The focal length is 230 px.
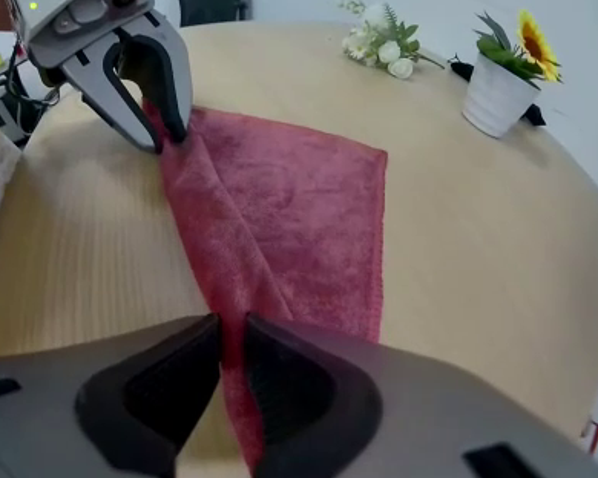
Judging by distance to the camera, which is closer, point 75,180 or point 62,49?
point 62,49

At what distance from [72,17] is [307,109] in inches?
9.35

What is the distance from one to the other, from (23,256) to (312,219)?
0.21 m

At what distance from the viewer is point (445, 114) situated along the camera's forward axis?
30.8cm

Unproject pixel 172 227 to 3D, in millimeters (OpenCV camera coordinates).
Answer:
(-83, -6, 138)

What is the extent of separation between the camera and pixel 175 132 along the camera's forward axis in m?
0.16

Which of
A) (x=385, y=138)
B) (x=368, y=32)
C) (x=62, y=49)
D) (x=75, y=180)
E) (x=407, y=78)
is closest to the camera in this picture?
(x=62, y=49)

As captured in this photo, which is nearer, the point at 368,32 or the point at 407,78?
the point at 368,32

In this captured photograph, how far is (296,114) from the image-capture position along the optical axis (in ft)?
0.77

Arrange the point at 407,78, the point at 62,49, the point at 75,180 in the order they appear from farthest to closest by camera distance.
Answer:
the point at 407,78, the point at 75,180, the point at 62,49

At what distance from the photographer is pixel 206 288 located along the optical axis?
12.5 centimetres

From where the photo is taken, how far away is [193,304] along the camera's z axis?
0.12 metres

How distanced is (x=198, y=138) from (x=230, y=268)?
0.12 m

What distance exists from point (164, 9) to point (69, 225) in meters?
2.18

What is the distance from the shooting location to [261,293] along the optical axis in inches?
5.06

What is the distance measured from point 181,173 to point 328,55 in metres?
0.40

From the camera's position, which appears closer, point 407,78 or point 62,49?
point 62,49

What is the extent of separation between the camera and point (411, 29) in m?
0.33

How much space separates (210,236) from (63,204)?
0.13m

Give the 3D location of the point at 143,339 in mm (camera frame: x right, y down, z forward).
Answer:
(-54, 39, 70)

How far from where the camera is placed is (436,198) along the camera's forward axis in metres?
0.20

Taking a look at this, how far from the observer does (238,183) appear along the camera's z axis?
0.16 metres

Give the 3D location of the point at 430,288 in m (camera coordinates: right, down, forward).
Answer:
(0.087, 0.034, 0.154)
